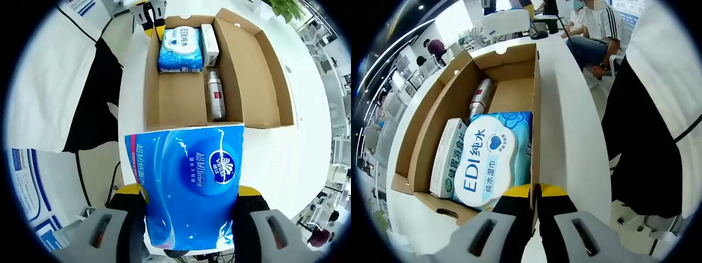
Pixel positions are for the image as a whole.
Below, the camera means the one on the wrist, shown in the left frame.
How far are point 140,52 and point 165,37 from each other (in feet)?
0.329

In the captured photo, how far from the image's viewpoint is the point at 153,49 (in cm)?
19.5

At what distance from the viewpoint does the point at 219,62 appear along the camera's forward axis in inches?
8.72

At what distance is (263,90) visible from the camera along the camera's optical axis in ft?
0.645

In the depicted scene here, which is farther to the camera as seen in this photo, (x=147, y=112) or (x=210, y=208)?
(x=147, y=112)

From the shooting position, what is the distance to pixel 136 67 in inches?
10.39

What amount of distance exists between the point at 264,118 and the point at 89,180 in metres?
1.750

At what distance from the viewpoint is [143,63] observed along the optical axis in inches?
10.40

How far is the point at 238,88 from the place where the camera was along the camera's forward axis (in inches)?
6.65

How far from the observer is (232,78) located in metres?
0.184

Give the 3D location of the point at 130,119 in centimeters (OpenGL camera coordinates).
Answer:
(-13.0, 3.5, -26.1)

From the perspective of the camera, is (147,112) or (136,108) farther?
(136,108)

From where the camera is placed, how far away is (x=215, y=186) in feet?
0.220

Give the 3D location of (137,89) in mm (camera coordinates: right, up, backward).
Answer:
(-119, 114, -262)

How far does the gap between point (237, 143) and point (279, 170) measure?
34.8 cm

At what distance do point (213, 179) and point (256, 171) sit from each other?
0.275 m

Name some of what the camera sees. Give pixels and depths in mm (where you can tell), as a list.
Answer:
- green plant [285,7]
- blue soft tissue pack [189,181]: 69 mm
- wipes [180,42]: 201 mm

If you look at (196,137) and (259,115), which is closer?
(196,137)
